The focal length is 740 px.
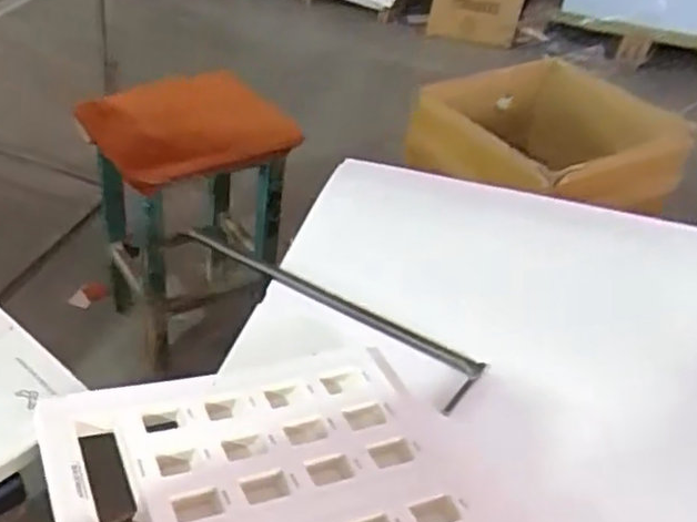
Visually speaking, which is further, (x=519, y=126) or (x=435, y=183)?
(x=519, y=126)

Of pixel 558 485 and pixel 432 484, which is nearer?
pixel 432 484

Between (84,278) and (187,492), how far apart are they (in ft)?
3.76

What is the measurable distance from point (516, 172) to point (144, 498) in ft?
2.85

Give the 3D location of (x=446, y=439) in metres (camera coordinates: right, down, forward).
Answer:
(0.094, 0.179, 0.765)

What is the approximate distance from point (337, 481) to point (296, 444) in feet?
0.17

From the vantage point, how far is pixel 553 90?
1501mm

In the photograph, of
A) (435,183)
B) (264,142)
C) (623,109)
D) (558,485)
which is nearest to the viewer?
(558,485)

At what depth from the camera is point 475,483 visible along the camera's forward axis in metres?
0.72

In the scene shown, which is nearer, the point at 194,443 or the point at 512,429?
the point at 194,443

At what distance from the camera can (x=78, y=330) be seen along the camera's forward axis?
167.3 cm

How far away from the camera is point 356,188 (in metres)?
1.08

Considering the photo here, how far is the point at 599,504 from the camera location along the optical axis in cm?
77.3

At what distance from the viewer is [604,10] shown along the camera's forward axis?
107.18 inches

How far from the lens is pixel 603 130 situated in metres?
1.56

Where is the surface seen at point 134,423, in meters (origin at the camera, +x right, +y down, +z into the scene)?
(-0.201, 0.155, 0.672)

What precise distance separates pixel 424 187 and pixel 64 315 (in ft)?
3.18

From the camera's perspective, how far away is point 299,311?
2.869 feet

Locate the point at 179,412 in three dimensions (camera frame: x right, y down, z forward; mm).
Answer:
(-165, 150, 705)

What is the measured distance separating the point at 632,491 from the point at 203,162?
0.78 m

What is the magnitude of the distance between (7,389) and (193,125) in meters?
0.73

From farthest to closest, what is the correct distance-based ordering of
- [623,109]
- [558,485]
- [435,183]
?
[623,109] > [435,183] > [558,485]

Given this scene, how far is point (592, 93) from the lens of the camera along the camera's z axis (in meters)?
1.50
